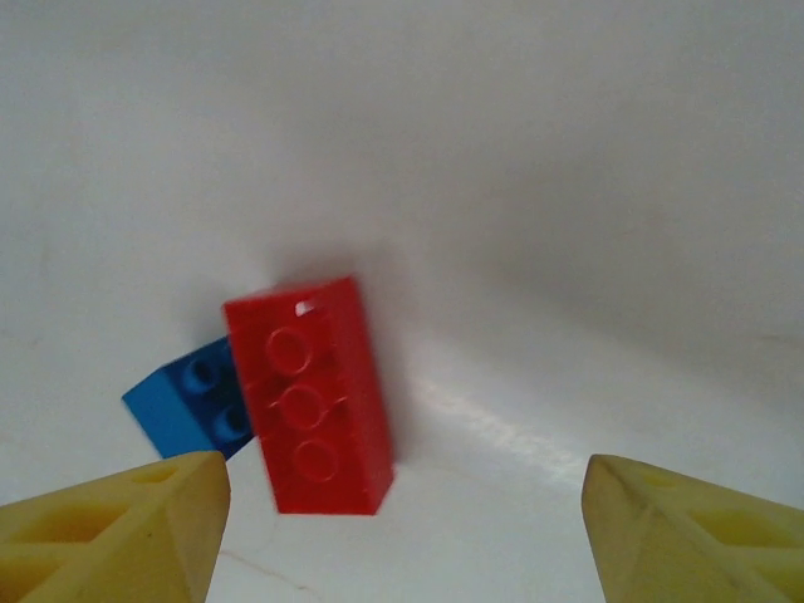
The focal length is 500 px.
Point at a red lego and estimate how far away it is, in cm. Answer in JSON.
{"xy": [299, 342], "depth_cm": 12.9}
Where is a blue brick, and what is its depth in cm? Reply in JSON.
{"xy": [189, 407], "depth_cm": 13.3}
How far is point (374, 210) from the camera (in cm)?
13.7
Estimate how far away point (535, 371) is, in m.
0.134
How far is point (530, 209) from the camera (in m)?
0.125
